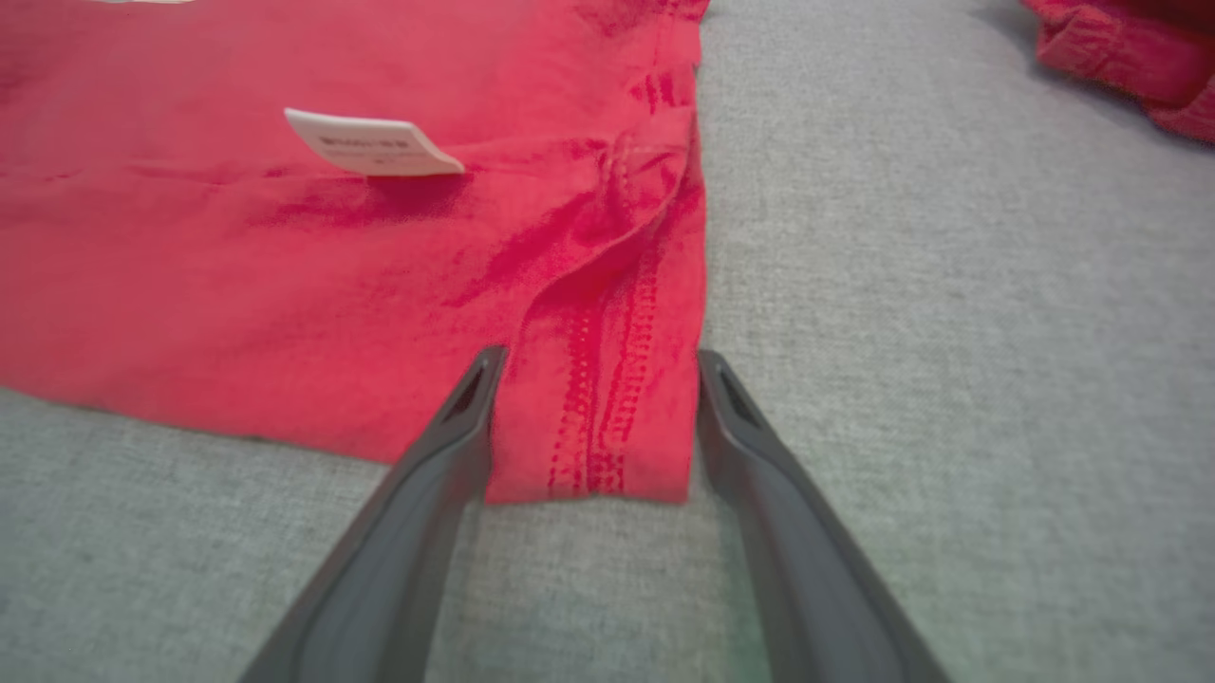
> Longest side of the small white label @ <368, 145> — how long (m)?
Maybe 0.036 m.
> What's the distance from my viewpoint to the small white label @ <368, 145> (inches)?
It's roughly 4.4 in from the lens.
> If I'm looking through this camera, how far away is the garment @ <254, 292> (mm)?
116 mm from the camera.
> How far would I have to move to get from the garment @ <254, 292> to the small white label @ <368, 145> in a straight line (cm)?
Estimated: 4.8 cm.
